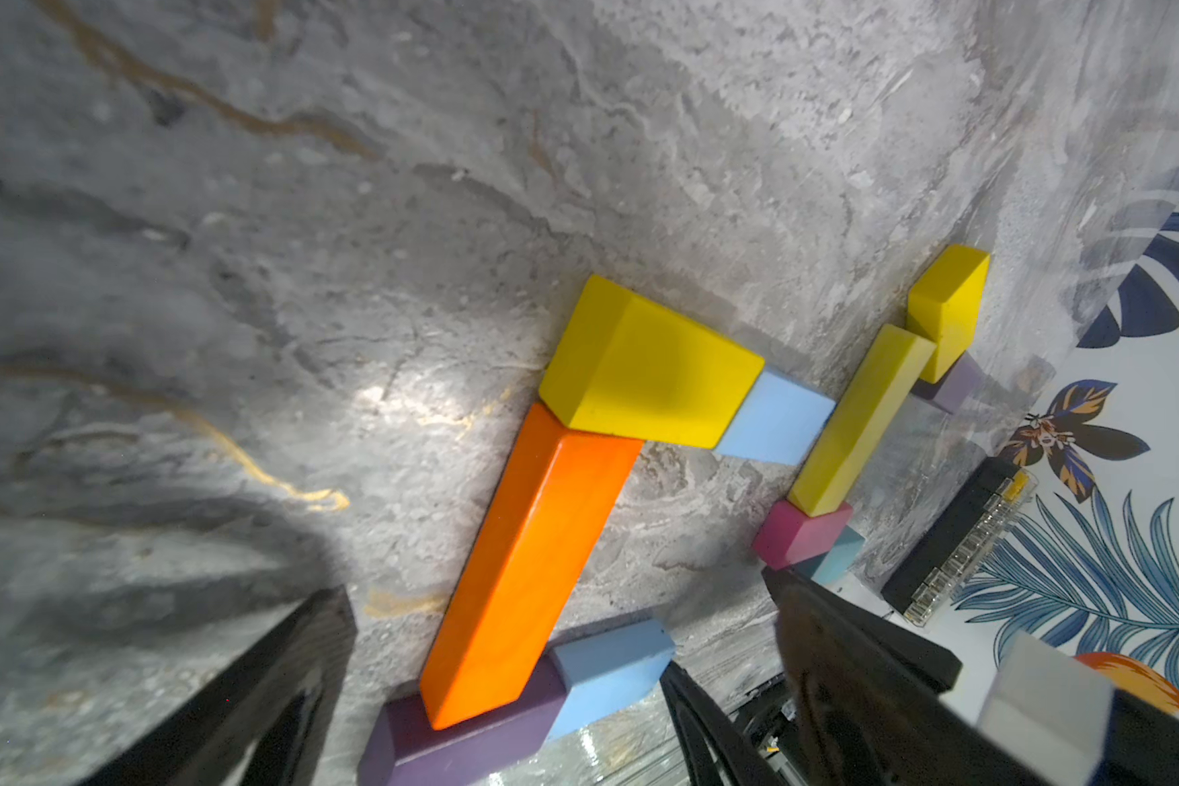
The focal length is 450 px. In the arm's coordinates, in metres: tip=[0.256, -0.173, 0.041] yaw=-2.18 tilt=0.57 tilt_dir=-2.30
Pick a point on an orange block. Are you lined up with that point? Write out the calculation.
Orange block: at (566, 473)
Spot straight below the gripper: (521, 549)
Error right in the image ≈ 0.012 m
Error up in the image ≈ 0.017 m
Image right, in the arm's axes = (cos(yaw), sin(yaw)) = (cos(-2.18), sin(-2.18)) = (-0.572, -0.820)
Image up, in the arm's axes = (-sin(yaw), cos(yaw)) = (0.820, -0.572)
Move = error right · image right + error up · image up = 0.012 · (-0.572, -0.820) + 0.017 · (0.820, -0.572) = (0.007, -0.020) m
Goal = tip + move = (0.256, -0.173) + (0.007, -0.020) = (0.263, -0.193) m
Distance to move = √(0.007² + (-0.020)²) = 0.021 m
Lined up (within 0.02 m)? 0.021 ≥ 0.02, so no
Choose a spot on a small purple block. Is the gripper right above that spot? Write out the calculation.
Small purple block: at (414, 754)
Spot straight below the gripper: (521, 549)
Error right in the image ≈ -0.036 m
Error up in the image ≈ -0.057 m
Image right, in the arm's axes = (cos(yaw), sin(yaw)) = (cos(-2.18), sin(-2.18)) = (-0.572, -0.820)
Image up, in the arm's axes = (-sin(yaw), cos(yaw)) = (0.820, -0.572)
Move = error right · image right + error up · image up = -0.036 · (-0.572, -0.820) + (-0.057) · (0.820, -0.572) = (-0.026, 0.062) m
Goal = tip + move = (0.256, -0.173) + (-0.026, 0.062) = (0.230, -0.111) m
Distance to move = √((-0.026)² + 0.062²) = 0.067 m
Lined up (within 0.02 m)? 0.067 ≥ 0.02, so no
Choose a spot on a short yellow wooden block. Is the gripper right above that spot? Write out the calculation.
Short yellow wooden block: at (647, 375)
Spot straight below the gripper: (521, 549)
Error right in the image ≈ 0.032 m
Error up in the image ≈ 0.037 m
Image right, in the arm's axes = (cos(yaw), sin(yaw)) = (cos(-2.18), sin(-2.18)) = (-0.572, -0.820)
Image up, in the arm's axes = (-sin(yaw), cos(yaw)) = (0.820, -0.572)
Move = error right · image right + error up · image up = 0.032 · (-0.572, -0.820) + 0.037 · (0.820, -0.572) = (0.012, -0.047) m
Goal = tip + move = (0.256, -0.173) + (0.012, -0.047) = (0.268, -0.220) m
Distance to move = √(0.012² + (-0.047)²) = 0.049 m
Lined up (within 0.02 m)? 0.049 ≥ 0.02, so no
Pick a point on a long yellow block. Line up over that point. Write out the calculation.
Long yellow block: at (893, 361)
Spot straight below the gripper: (521, 549)
Error right in the image ≈ 0.180 m
Error up in the image ≈ -0.008 m, ignoring height (the point only appears above the landing spot because of the viewpoint)
Image right, in the arm's axes = (cos(yaw), sin(yaw)) = (cos(-2.18), sin(-2.18)) = (-0.572, -0.820)
Image up, in the arm's axes = (-sin(yaw), cos(yaw)) = (0.820, -0.572)
Move = error right · image right + error up · image up = 0.180 · (-0.572, -0.820) + (-0.008) · (0.820, -0.572) = (-0.110, -0.143) m
Goal = tip + move = (0.256, -0.173) + (-0.110, -0.143) = (0.146, -0.316) m
Distance to move = √((-0.110)² + (-0.143)²) = 0.180 m
Lined up to begin with (within 0.02 m)? 0.180 ≥ 0.02, so no
